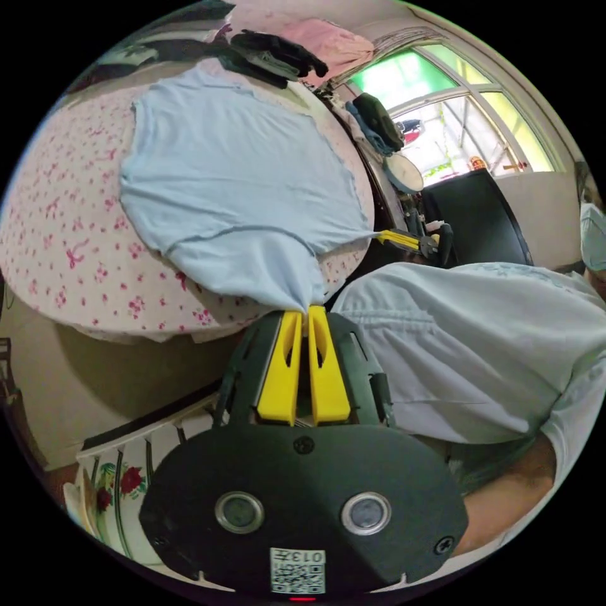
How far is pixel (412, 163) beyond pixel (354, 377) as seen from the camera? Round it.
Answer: 66 centimeters
